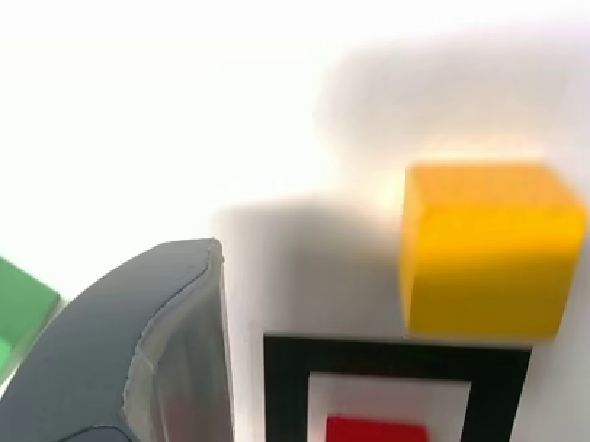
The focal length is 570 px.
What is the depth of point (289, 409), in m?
0.238
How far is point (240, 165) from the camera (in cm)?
19.2
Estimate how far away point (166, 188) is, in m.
0.202
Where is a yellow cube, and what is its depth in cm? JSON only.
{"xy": [491, 237], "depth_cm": 14.8}
